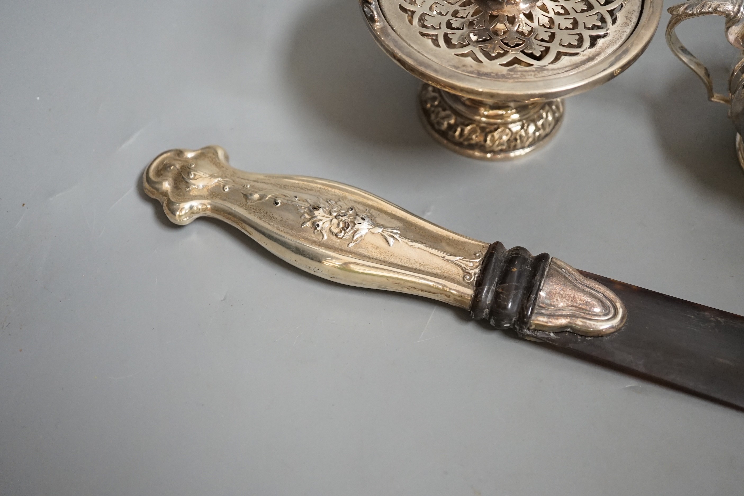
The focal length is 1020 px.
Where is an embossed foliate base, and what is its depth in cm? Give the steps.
Location: (487, 124)
Opposite edges: (422, 117), (556, 130)
Size in pixels = √((556 - 422)² + (130 - 117)²) = 135 px
Real size ≈ 4.5 cm
Depth = focal length × real size / size in pixels = 1020 × 4.5 / 135 = 34.0 cm
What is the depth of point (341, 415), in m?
0.297
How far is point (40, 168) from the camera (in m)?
0.341
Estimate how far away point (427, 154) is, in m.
0.344
